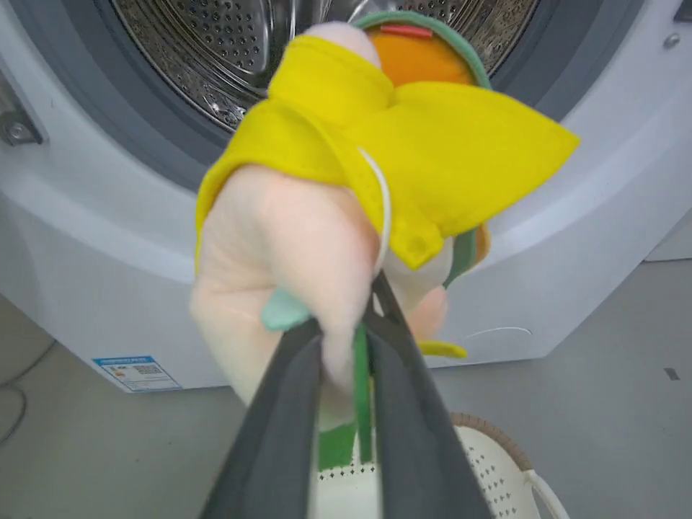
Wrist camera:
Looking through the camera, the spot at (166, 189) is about 10.2 in away.
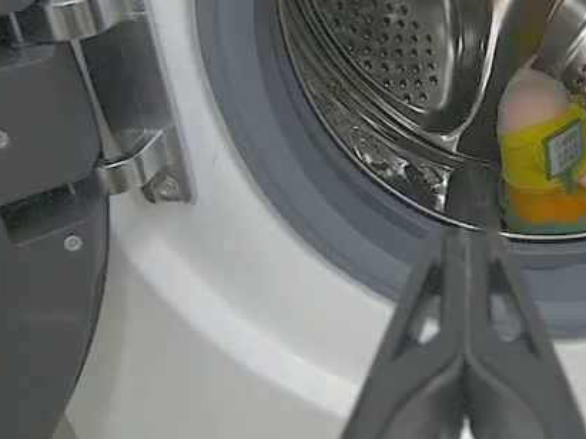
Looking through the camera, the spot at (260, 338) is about 17.1 in away.
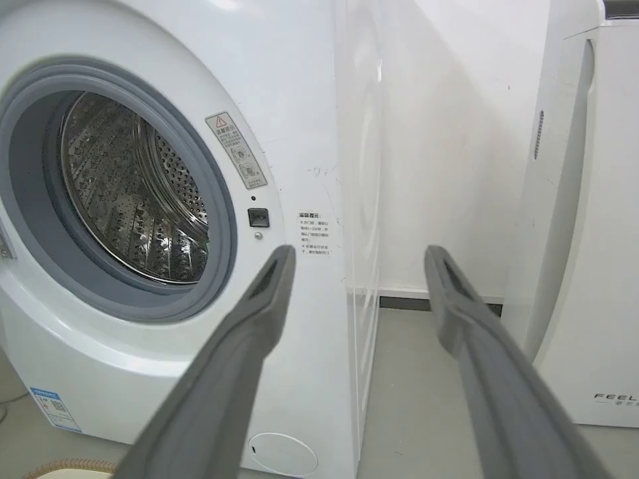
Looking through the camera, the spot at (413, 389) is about 27.7 in away.
